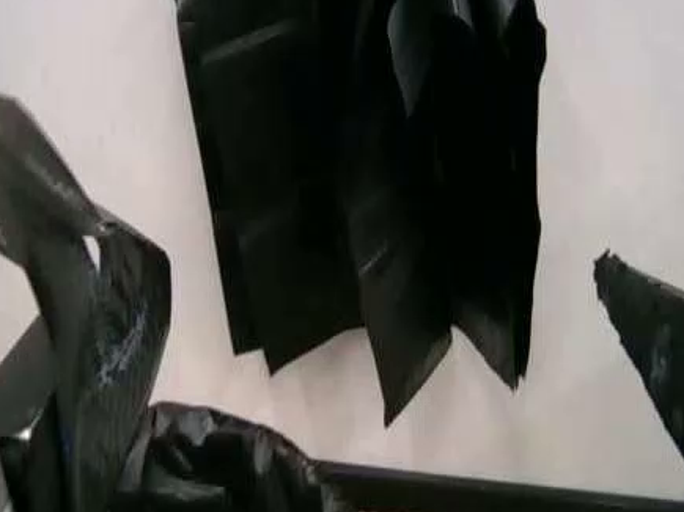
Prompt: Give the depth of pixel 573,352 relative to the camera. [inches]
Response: ~19.4 in

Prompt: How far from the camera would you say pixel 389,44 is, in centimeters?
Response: ~32.7 cm

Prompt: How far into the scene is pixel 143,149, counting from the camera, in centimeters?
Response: ~48.5 cm

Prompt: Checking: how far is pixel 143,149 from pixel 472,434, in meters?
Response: ~0.406 m

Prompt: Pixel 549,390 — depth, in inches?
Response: ~20.3 in

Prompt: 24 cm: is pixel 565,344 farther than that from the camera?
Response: Yes

